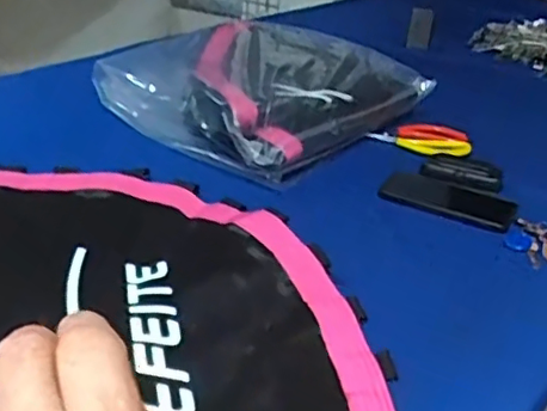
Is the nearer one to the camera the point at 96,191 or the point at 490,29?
the point at 96,191

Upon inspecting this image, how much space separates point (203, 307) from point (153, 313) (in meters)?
0.047

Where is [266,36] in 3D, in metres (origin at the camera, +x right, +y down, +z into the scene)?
(-0.011, -0.280, 1.136)

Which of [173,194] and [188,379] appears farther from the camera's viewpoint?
[173,194]

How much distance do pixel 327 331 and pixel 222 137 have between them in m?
0.360

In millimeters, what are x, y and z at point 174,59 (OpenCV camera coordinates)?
(-157, -233, 1091)

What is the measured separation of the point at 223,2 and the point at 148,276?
6.524 ft

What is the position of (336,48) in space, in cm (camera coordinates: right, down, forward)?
(10.3, -25.8, 113.1)

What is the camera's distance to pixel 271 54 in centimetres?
111.0

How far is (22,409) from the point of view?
0.214 meters

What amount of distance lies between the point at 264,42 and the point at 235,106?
0.893ft

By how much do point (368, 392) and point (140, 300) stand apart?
0.237 m

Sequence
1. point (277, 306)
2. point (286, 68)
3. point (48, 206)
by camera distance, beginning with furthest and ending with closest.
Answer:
point (286, 68)
point (48, 206)
point (277, 306)

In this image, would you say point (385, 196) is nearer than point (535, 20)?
Yes

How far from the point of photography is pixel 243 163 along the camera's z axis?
35.90 inches

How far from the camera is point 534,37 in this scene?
165.0 centimetres

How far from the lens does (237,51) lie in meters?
1.069

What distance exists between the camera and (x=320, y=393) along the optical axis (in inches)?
22.84

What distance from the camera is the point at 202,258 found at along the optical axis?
722 millimetres

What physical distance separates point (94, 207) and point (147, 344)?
0.256 metres

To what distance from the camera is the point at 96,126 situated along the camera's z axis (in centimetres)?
108.0

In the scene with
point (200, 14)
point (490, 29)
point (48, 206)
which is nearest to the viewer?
point (48, 206)

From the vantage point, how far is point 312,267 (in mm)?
713
